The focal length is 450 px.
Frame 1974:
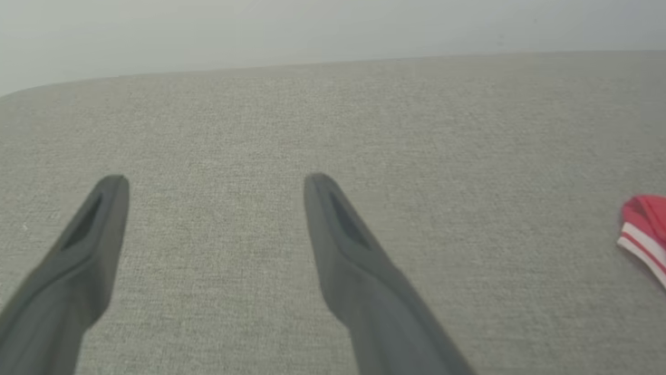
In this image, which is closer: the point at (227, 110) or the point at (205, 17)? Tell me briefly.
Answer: The point at (227, 110), by the look of it.
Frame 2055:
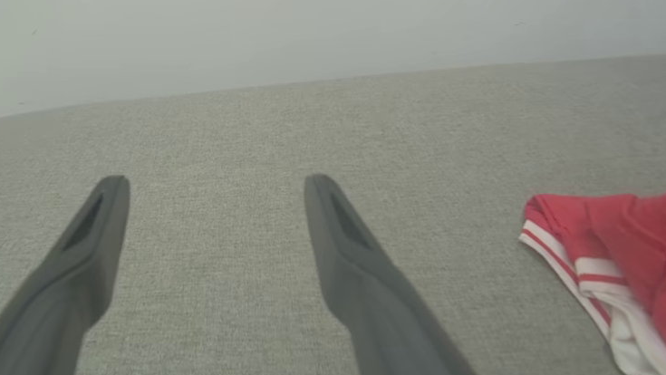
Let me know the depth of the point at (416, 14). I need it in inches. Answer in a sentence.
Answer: It's 25.2in away.
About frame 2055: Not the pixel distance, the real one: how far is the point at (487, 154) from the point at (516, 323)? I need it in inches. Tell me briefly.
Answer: About 5.5in.
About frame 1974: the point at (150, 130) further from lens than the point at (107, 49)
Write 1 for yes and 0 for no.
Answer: 0
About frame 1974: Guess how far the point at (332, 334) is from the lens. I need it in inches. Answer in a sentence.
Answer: It's roughly 8.1in from the lens.
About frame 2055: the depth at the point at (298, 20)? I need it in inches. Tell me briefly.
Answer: 24.2in.
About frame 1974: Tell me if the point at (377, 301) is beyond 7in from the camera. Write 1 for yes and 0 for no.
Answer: 0
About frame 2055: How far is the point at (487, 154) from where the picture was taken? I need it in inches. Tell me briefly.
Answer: 13.3in from the camera.
